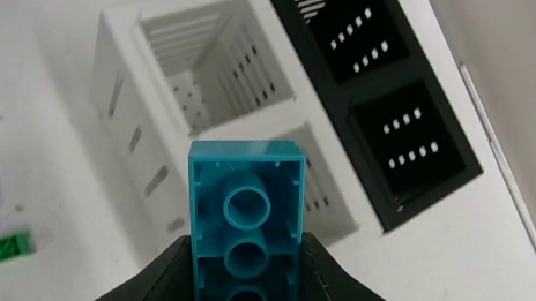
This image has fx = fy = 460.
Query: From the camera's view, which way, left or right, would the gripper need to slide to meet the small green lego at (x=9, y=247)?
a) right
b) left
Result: b
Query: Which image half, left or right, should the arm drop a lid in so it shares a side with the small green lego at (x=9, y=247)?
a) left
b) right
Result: a
